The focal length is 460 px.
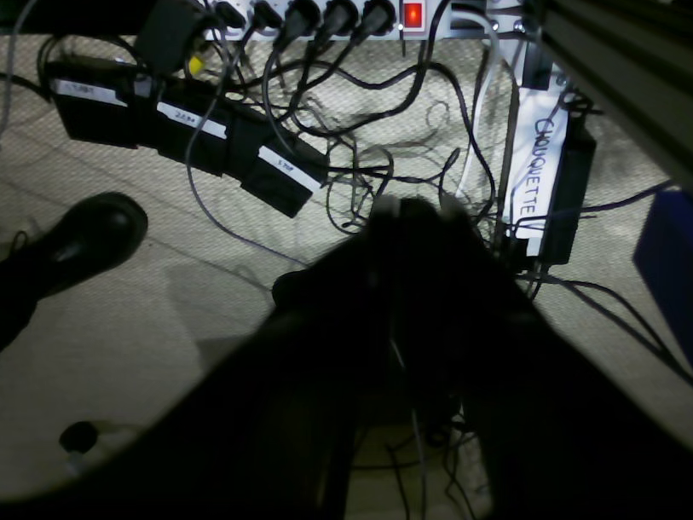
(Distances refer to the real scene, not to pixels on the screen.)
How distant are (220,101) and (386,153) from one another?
0.235 metres

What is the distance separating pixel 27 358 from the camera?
1.111 meters

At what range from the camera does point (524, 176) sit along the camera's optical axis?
1.850 feet

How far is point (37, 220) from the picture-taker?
2.868 feet

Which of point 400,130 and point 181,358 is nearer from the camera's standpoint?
point 400,130

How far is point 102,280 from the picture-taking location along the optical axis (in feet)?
3.117

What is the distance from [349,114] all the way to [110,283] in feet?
1.928

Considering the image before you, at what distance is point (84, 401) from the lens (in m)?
1.192

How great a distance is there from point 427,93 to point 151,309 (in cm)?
69.0

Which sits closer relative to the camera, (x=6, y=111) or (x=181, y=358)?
(x=6, y=111)

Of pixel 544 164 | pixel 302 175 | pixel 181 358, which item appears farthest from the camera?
pixel 181 358

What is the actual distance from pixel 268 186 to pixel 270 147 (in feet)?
0.215

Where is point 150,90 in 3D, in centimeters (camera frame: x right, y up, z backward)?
(-25.3, 22.3, -65.2)

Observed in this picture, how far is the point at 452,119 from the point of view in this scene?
2.077ft

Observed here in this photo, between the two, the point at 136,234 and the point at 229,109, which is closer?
the point at 229,109

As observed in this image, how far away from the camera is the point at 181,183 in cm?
79.0

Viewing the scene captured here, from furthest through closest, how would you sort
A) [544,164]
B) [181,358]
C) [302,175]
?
[181,358] → [302,175] → [544,164]

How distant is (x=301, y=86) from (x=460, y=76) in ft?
0.696

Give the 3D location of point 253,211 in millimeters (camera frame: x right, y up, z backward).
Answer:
(-151, 81, -807)

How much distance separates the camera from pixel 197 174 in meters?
0.773

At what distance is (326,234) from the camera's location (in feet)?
2.642

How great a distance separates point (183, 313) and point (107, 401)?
38.5cm

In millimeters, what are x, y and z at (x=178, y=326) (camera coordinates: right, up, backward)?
(-334, -134, -1004)
